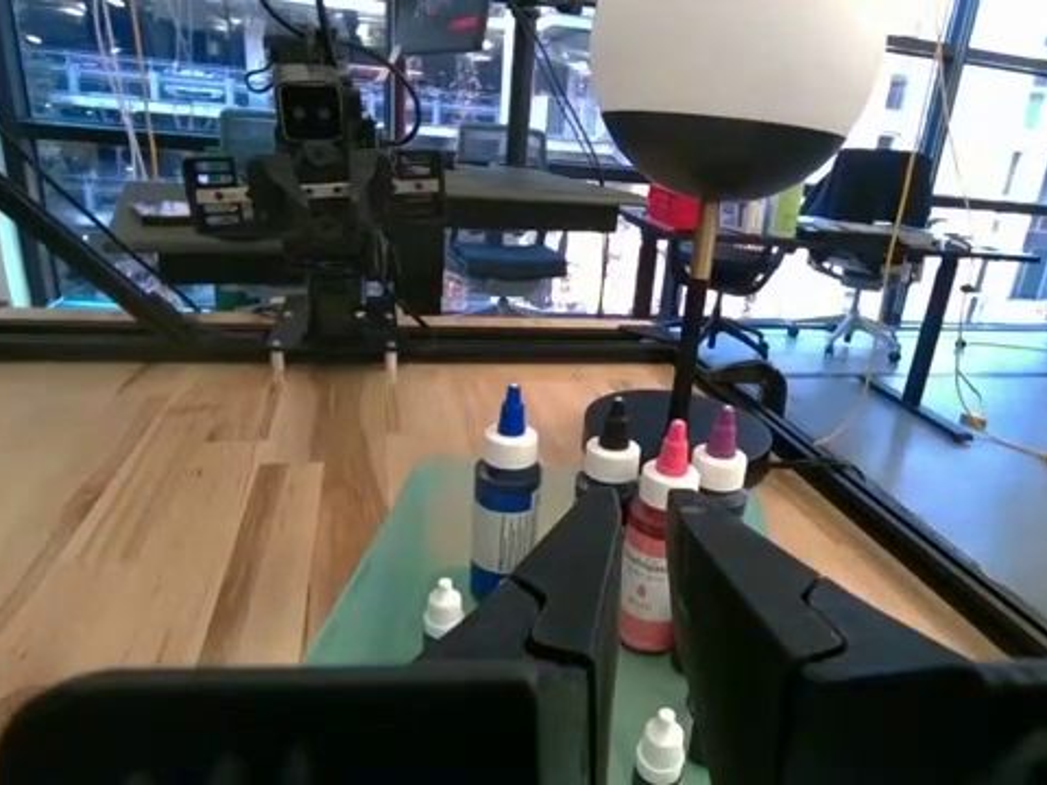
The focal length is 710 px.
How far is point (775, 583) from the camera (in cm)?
7.3
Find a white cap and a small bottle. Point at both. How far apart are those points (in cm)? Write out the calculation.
White cap: at (664, 733), depth ≈ 25.7 cm
Small bottle: at (609, 450), depth ≈ 35.1 cm
Offset across the image ≈ 9.7 cm
Depth offset = 35.1 − 25.7 = 9.4 cm
Straight-line distance = √(offset across the image² + depth offset²) = √(9.7² + 9.4²) = 13.5 cm
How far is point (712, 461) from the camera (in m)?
0.35
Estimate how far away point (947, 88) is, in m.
3.80
